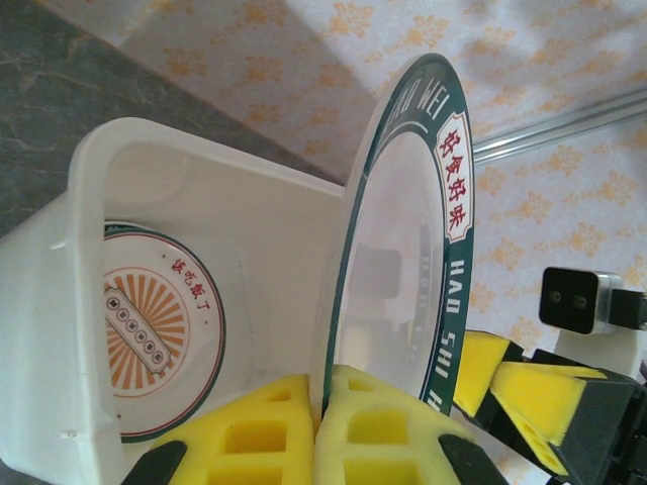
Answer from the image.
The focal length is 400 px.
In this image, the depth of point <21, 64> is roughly 35 centimetres.
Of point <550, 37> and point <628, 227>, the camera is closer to point <550, 37>.
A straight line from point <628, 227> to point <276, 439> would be 75 centimetres long.
